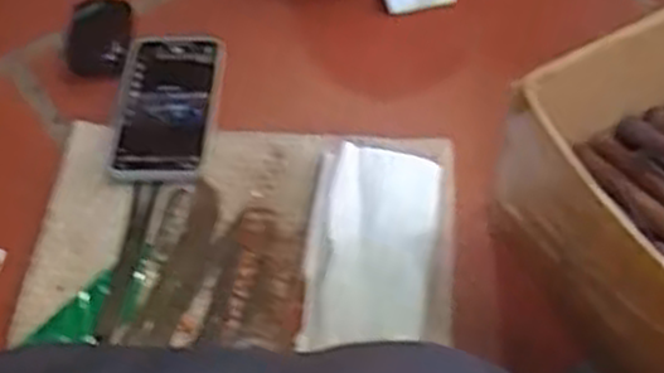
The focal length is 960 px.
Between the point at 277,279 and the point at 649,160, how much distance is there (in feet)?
0.901

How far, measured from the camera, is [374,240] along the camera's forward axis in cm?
69.2

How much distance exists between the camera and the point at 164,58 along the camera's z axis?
0.828m

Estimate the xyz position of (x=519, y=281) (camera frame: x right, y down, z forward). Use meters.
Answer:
(0.136, 0.069, 0.691)

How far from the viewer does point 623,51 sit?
0.641 m

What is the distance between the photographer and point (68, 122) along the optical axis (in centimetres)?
78.4

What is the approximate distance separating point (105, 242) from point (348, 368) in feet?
1.141

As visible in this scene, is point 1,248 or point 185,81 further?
point 185,81

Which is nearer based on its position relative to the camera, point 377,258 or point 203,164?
point 377,258

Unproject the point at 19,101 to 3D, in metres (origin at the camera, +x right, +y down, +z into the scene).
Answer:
(-0.254, -0.068, 0.797)

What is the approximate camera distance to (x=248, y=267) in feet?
2.285

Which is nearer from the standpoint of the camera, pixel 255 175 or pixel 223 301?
pixel 223 301

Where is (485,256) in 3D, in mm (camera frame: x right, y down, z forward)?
(115, 53, 718)

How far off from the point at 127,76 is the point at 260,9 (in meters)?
0.144

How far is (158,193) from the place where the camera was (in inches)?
29.16

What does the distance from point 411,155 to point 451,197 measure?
4.5 centimetres

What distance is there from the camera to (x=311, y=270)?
684 millimetres

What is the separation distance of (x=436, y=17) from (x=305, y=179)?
0.219m

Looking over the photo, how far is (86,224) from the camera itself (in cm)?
72.3

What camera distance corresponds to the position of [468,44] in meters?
0.866

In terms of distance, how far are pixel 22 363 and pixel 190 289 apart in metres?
0.250
